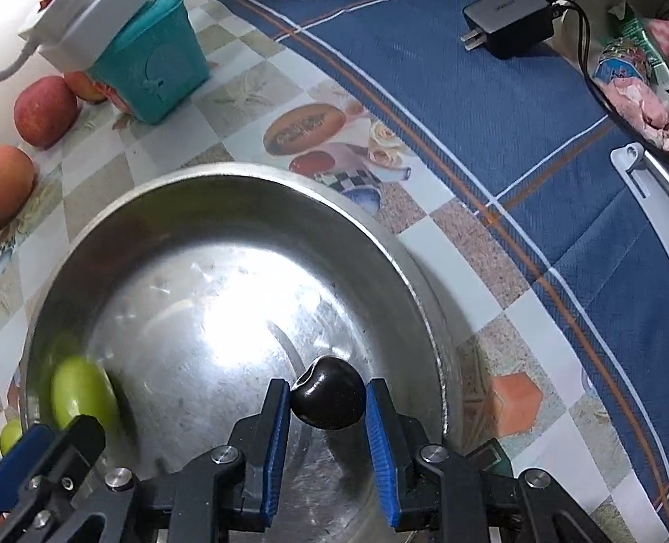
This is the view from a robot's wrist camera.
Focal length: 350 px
**how far is it the surface at (291,88) to the surface at (198,249)
I need it in cm. Roughly is fine. Leave out the unit.**
13

**What's the distance to the surface at (319,509) from the camera position in cm? Roughly is fine. Leave out the unit.**
13

**Please give distance of the surface at (223,451) from the surface at (168,87). I need it in cm. Roughly is fine. Leave out the unit.**
25

**Estimate the distance from the camera to the surface at (168,87). I need it in cm. Roughly is fine. Leave out the unit.**
21

**How much distance separates the camera from the surface at (43,184) in cm? Roughly is fine. Leave out the unit.**
23

**Estimate the camera's range to the surface at (206,207). I need it in cm. Roughly is fine. Leave out the unit.**
17

**What's the camera depth reading for the surface at (291,88) in cm? Roughly is fine. Leave out the unit.**
22

**How far back from the lens is the surface at (198,249) in cm? Roughly is fine. Leave out the unit.**
18

